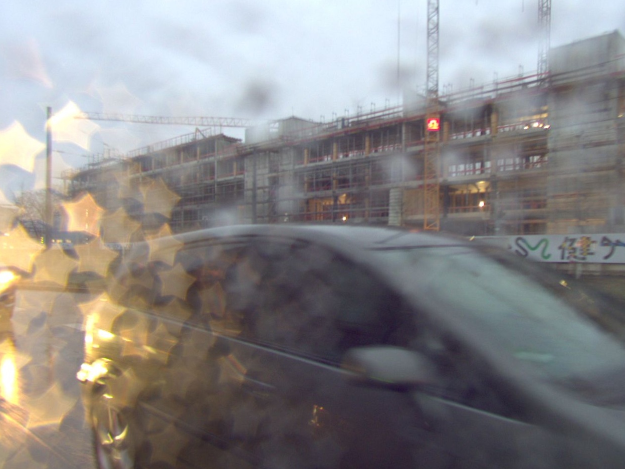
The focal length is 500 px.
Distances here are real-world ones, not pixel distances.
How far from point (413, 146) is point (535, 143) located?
12749 mm

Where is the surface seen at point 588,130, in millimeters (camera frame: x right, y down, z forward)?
(23652, -8632, 41108)

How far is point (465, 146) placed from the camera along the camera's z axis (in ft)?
165

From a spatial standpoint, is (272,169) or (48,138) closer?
(48,138)

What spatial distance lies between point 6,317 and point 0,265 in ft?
3.26

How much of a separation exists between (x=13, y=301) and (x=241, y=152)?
2626 inches

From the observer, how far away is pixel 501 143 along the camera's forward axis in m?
47.5

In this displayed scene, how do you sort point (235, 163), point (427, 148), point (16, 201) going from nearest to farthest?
point (16, 201) < point (427, 148) < point (235, 163)

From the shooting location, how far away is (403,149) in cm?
5534

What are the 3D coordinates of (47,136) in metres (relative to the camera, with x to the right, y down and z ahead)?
(-15.72, -5.66, 31.20)

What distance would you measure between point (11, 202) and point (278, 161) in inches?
1583

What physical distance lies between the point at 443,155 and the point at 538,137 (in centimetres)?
954

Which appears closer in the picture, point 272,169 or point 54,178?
point 54,178

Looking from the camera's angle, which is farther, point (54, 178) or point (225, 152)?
point (225, 152)

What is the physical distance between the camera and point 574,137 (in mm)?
41989

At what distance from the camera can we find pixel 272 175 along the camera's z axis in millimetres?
72045

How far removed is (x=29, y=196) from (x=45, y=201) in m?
4.42

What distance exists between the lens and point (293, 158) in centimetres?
6906

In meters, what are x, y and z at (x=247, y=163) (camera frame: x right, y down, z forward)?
(-9.58, -10.32, 76.30)

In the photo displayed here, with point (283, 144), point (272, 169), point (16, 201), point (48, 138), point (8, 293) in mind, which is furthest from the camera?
point (272, 169)

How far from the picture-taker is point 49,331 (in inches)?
345

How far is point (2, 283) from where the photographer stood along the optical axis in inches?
389

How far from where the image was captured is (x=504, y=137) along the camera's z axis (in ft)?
153
